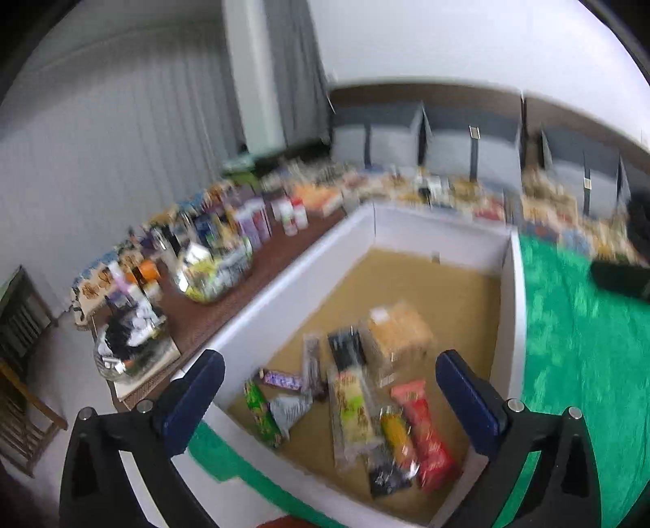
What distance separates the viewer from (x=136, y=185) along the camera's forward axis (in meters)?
1.379

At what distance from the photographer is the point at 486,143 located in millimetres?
952

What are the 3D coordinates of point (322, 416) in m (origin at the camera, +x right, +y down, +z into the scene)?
(-0.006, 0.166, 0.271)

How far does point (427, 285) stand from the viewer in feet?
1.420

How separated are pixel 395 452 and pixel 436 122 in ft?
4.811

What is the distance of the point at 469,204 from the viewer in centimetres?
87.1

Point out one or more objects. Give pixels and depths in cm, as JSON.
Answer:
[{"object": "green-and-cream wafer pack", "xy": [352, 410], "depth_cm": 23.8}, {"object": "white box", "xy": [510, 321], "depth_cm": 25.3}]

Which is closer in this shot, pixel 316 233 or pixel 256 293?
pixel 256 293

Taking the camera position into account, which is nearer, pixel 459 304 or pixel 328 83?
pixel 459 304

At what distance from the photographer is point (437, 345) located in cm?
33.0

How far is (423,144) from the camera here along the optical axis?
3.931 ft

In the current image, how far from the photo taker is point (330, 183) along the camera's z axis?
121.1 centimetres

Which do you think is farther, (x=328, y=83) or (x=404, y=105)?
(x=328, y=83)

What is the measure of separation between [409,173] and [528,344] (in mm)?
1065

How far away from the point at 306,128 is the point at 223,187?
78.6 cm

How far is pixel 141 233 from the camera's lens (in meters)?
0.797

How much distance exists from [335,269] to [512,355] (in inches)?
12.19

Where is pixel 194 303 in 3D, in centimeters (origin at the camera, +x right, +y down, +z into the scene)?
(-34.3, 6.4, 58.2)
